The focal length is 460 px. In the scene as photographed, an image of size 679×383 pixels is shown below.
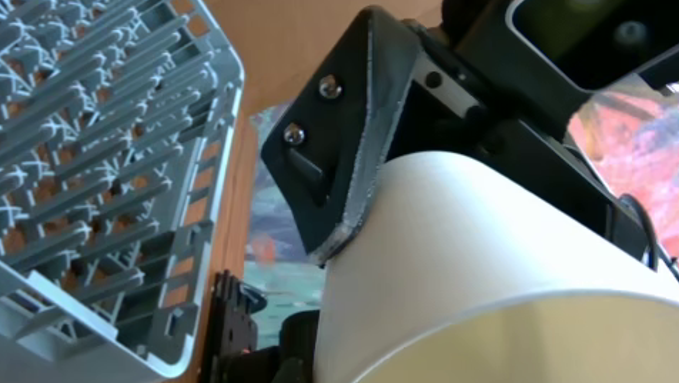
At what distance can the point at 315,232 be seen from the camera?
0.12 metres

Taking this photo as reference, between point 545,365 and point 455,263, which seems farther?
point 545,365

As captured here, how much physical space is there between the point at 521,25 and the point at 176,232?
0.35m

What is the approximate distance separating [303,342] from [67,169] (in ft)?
0.84

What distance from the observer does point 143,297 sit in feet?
1.25

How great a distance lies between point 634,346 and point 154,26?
64.4 cm

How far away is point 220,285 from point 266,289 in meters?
0.66

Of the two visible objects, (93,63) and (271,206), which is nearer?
(93,63)

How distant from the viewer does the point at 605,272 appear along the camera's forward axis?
0.245 ft

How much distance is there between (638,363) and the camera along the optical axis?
0.10 meters

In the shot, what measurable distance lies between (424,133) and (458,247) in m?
0.10

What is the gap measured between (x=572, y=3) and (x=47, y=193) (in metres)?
0.40

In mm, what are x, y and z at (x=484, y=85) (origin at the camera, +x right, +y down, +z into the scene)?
(52, -38, 172)

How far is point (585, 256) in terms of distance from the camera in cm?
8.0

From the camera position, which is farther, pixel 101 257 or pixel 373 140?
pixel 101 257

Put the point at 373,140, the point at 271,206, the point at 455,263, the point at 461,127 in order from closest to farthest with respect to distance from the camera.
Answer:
the point at 455,263, the point at 373,140, the point at 461,127, the point at 271,206

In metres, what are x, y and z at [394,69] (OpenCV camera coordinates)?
(0.015, -0.033, 0.127)

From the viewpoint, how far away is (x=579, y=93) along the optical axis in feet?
0.53

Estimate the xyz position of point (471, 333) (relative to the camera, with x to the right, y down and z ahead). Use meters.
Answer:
(0.039, 0.042, 0.137)

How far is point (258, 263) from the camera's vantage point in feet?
3.70

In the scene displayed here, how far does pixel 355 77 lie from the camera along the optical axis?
0.13 metres

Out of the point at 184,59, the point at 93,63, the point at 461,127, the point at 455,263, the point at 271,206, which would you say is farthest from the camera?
the point at 271,206

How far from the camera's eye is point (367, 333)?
0.262 feet
